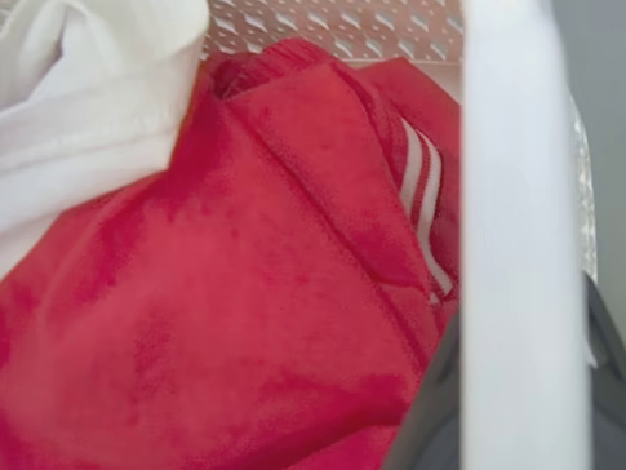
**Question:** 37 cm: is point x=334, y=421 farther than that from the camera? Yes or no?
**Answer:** no

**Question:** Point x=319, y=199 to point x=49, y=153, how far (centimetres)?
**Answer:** ~6.2 cm

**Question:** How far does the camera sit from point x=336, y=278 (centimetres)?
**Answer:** ~15.6 cm

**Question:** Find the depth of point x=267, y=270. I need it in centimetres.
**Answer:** ~16.2 cm

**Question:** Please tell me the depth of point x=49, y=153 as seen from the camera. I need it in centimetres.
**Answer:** ~17.0 cm

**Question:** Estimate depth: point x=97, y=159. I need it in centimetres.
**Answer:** ~17.1 cm

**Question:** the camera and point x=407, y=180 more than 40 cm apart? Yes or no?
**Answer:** no

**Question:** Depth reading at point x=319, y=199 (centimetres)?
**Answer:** ~16.6 cm

